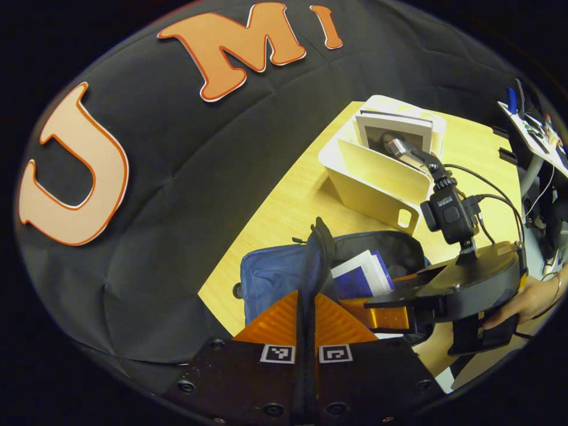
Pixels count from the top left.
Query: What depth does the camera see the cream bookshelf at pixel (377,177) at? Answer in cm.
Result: 42.3
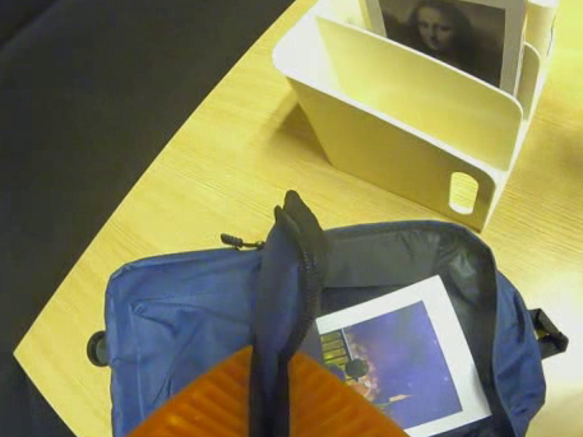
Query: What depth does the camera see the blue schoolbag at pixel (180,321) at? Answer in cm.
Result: 36.7
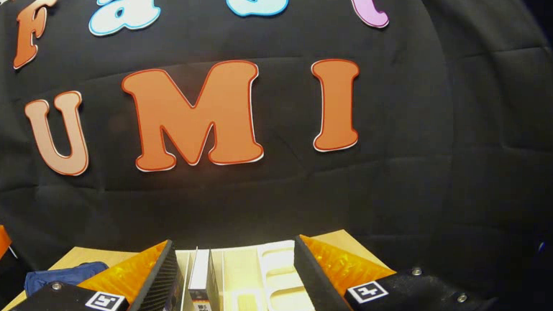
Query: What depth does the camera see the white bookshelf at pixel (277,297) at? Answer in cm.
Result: 38.0
